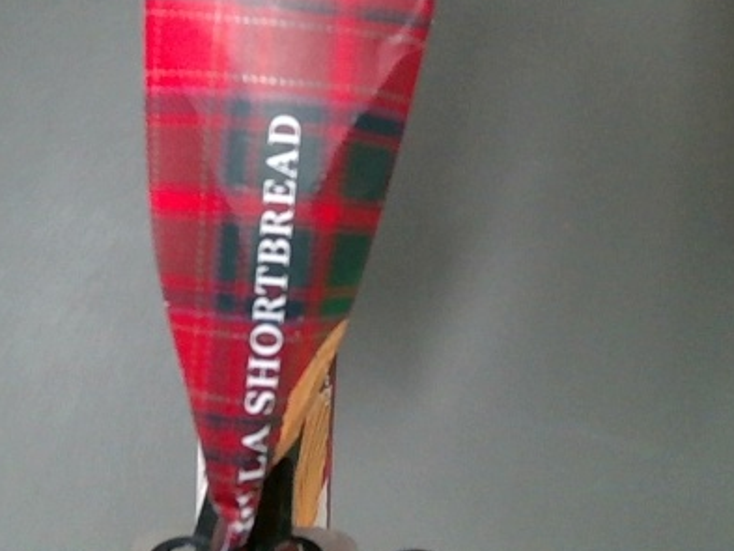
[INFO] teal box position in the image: Not visible.
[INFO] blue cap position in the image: Blue cap not visible.
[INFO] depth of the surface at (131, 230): 363 millimeters.
